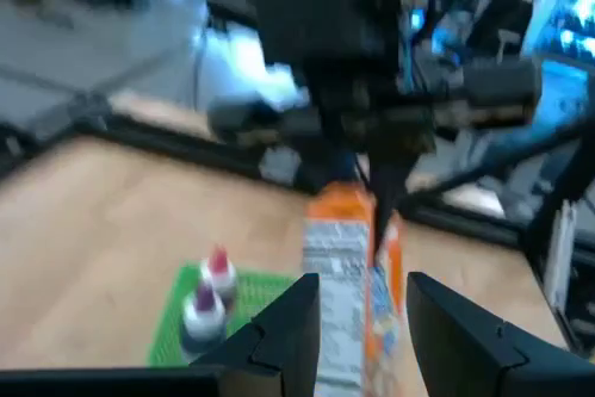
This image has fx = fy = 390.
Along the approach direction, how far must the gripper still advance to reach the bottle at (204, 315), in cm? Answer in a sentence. The approach-axis offset between the TCP and the bottle at (204, 315) is 13.1 cm.
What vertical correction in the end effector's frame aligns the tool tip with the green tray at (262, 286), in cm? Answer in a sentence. The up/down offset of the green tray at (262, 286) from the tool axis, in the gripper frame, is 13.3 cm down.
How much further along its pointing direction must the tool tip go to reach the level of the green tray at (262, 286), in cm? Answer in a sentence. For the fingertips to be even with the green tray at (262, 286), the arm must advance 22.9 cm.
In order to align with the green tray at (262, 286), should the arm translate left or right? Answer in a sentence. Relative to the end effector, the green tray at (262, 286) falls on the left.
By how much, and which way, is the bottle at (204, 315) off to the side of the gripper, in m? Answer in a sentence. Lining my fingers up with the bottle at (204, 315) takes a sideways move of 0.094 m to the left.
